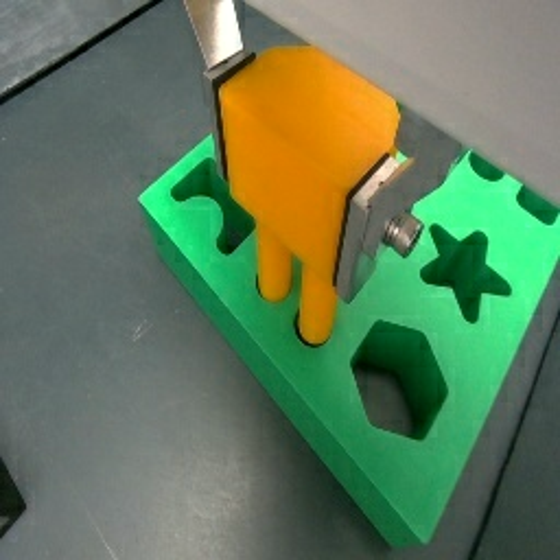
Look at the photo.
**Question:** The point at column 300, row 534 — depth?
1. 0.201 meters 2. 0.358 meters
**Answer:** 1

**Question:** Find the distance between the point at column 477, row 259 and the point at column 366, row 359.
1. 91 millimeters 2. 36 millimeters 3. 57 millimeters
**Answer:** 1

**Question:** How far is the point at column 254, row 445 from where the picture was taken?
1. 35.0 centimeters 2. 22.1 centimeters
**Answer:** 2

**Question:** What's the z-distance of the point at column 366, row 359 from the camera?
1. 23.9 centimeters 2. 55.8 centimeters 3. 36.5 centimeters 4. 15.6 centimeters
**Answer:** 1

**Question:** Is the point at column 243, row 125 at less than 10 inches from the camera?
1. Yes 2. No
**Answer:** 1

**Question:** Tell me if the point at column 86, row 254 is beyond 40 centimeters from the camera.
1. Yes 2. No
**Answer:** 2

